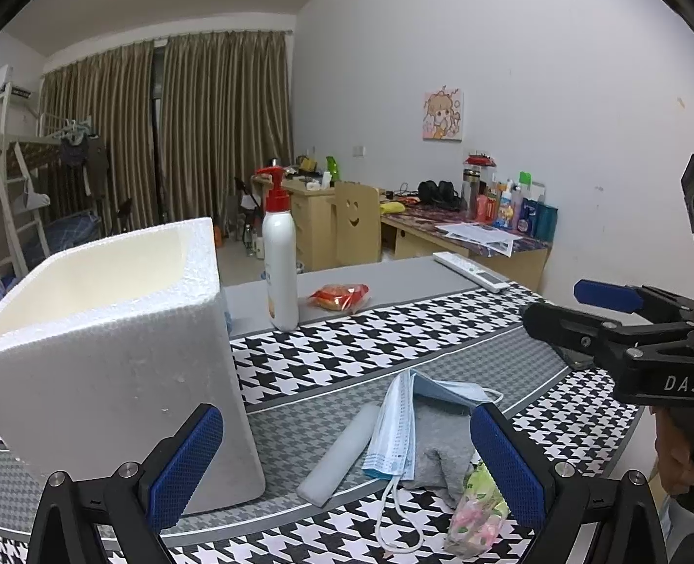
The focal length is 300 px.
lens-to-open-topped white foam box at (114, 369) distance - 9cm.
lens-to-white foam roll at (339, 456) distance - 19cm.
lens-to-grey cloth at (436, 447) distance - 16cm.
